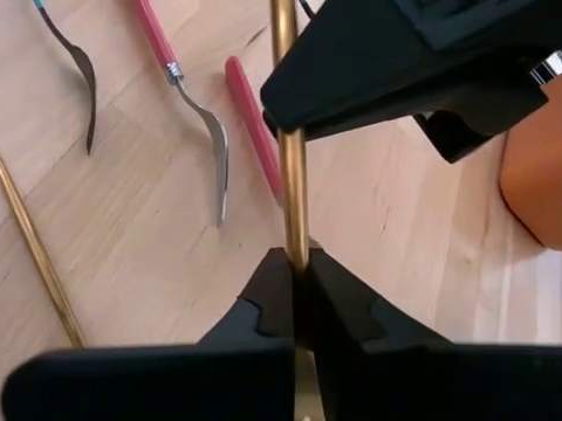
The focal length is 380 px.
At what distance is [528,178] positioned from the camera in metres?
0.40

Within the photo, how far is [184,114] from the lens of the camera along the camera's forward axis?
23.0 cm

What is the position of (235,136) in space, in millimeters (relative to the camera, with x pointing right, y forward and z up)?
(-30, 248, 49)

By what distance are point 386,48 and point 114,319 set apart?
16.5cm

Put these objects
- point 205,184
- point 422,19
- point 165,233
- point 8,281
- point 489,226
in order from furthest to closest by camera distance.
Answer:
point 489,226 > point 205,184 > point 165,233 > point 8,281 > point 422,19

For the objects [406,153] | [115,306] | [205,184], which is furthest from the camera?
[406,153]

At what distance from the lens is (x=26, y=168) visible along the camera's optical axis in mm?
173

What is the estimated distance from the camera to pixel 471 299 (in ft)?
1.13

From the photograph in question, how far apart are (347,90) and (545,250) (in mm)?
469

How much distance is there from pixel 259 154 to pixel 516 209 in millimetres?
320

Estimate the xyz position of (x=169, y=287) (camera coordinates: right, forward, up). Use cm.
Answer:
(-5.9, 19.6, -4.0)

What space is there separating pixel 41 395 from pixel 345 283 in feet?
0.20

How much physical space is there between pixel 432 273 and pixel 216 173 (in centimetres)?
20.4

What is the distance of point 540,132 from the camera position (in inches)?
16.45

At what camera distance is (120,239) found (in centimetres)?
18.9

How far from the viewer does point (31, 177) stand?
17.3 cm

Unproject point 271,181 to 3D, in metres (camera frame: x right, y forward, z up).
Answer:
(-0.007, 0.243, 0.018)

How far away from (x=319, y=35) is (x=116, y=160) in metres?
0.15

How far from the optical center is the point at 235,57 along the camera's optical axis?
24.7cm

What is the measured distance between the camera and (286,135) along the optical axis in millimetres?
92

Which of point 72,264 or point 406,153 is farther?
point 406,153

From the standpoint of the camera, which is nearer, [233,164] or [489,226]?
[233,164]

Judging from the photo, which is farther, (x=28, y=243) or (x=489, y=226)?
(x=489, y=226)
